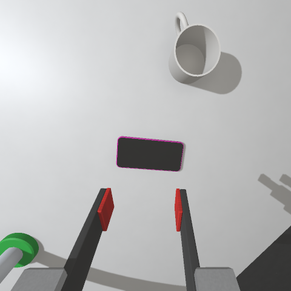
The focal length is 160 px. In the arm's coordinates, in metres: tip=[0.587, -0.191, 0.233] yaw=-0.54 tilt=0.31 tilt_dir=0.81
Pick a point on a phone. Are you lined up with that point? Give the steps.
Phone: at (149, 154)
Spot straight below the gripper: (148, 134)
Gap right in the image ≈ 0.002 m
Gap up in the image ≈ -0.046 m
Image right, in the arm's axes = (cos(yaw), sin(yaw)) = (cos(-0.54), sin(-0.54)) = (0.858, -0.514)
Image up, in the arm's axes = (-sin(yaw), cos(yaw)) = (0.514, 0.858)
Move = gap right · image right + gap up · image up = 0.002 · (0.858, -0.514) + (-0.046) · (0.514, 0.858) = (-0.022, -0.040) m
Goal = tip + move = (0.587, -0.191) + (-0.022, -0.040) = (0.565, -0.231) m
Distance to move = √((-0.022)² + (-0.040)²) = 0.046 m
Lined up (within 0.02 m)? 0.046 ≥ 0.02, so no
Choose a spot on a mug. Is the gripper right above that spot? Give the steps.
Mug: at (193, 51)
Spot straight below the gripper: (148, 134)
Gap right in the image ≈ 0.097 m
Gap up in the image ≈ 0.186 m
Image right, in the arm's axes = (cos(yaw), sin(yaw)) = (cos(-0.54), sin(-0.54)) = (0.858, -0.514)
Image up, in the arm's axes = (-sin(yaw), cos(yaw)) = (0.514, 0.858)
Move = gap right · image right + gap up · image up = 0.097 · (0.858, -0.514) + 0.186 · (0.514, 0.858) = (0.179, 0.110) m
Goal = tip + move = (0.587, -0.191) + (0.179, 0.110) = (0.766, -0.081) m
Distance to move = √(0.179² + 0.110²) = 0.210 m
Lined up (within 0.02 m)? 0.210 ≥ 0.02, so no
